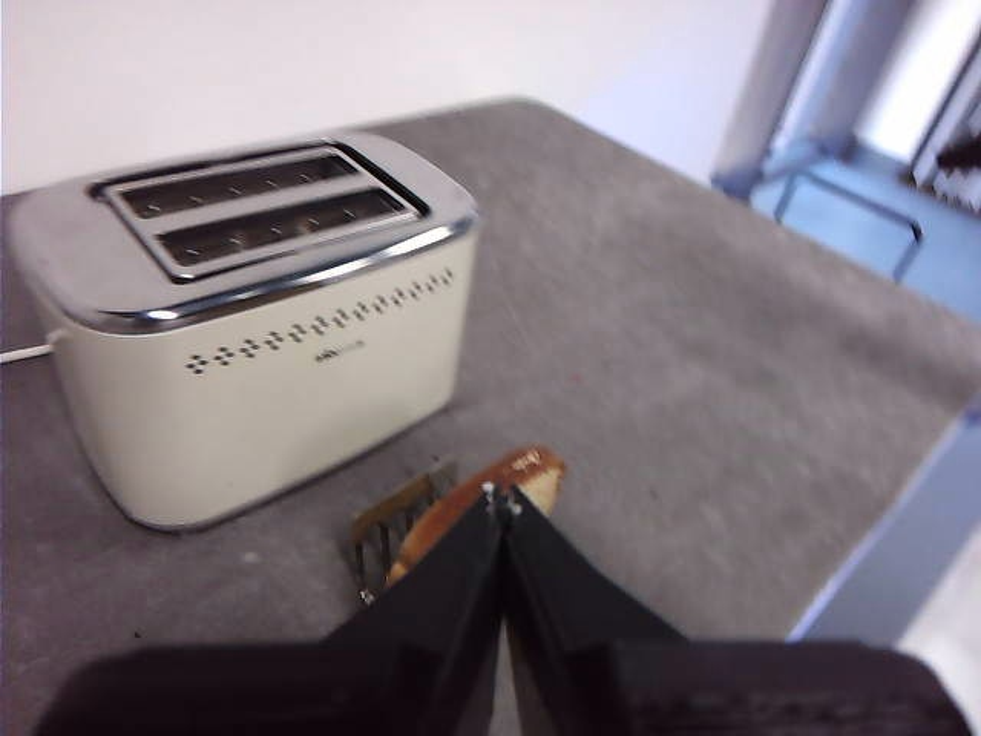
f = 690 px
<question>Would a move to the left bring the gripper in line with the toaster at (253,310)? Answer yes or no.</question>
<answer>yes</answer>
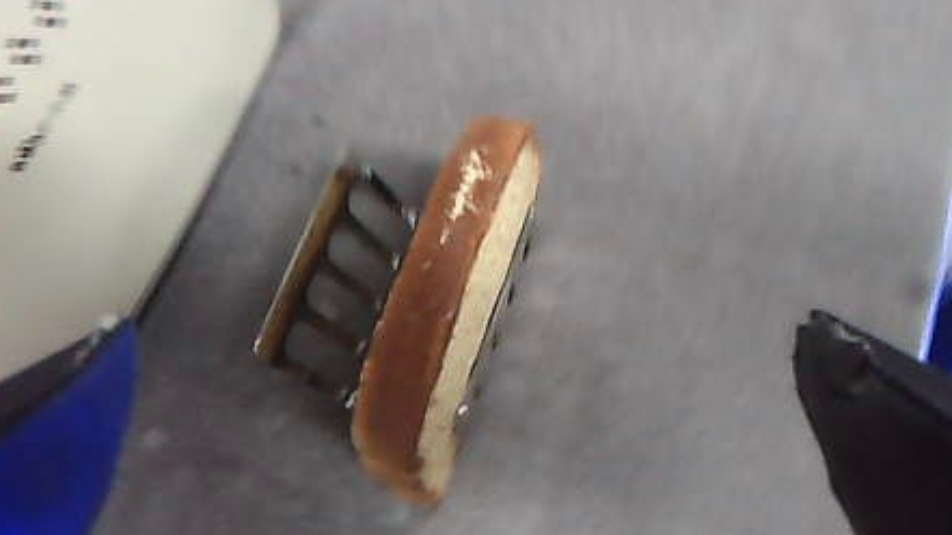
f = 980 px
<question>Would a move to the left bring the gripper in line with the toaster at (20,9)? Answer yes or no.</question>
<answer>yes</answer>
